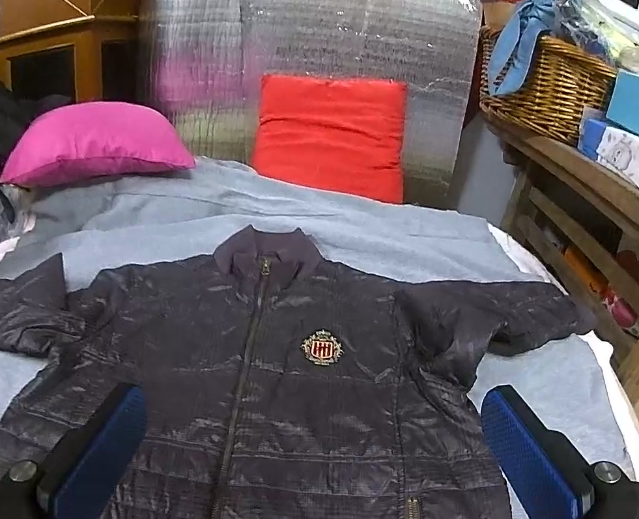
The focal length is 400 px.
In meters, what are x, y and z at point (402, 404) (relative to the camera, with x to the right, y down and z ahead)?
(0.087, 0.150, 0.391)

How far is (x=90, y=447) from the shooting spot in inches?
2.92

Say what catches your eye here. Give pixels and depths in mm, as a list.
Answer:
- jacket (279, 427): 354 mm
- orange pillow (331, 134): 982 mm

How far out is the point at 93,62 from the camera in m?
0.847

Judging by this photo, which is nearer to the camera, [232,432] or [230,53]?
[232,432]

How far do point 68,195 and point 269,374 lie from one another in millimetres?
598

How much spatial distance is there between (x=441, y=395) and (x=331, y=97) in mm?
858

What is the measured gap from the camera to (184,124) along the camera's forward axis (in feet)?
3.720

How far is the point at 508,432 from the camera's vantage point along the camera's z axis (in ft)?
0.304

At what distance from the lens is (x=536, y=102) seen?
68.5 cm

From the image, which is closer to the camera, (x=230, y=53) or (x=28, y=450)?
(x=28, y=450)

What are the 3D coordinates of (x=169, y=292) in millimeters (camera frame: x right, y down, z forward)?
(-206, 45, 520)

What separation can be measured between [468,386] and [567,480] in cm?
35.1

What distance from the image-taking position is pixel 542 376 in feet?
1.484

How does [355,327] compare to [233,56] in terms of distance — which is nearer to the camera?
[355,327]

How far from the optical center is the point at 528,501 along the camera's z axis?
77mm

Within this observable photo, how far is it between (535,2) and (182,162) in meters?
0.782

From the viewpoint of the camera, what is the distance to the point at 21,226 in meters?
0.667
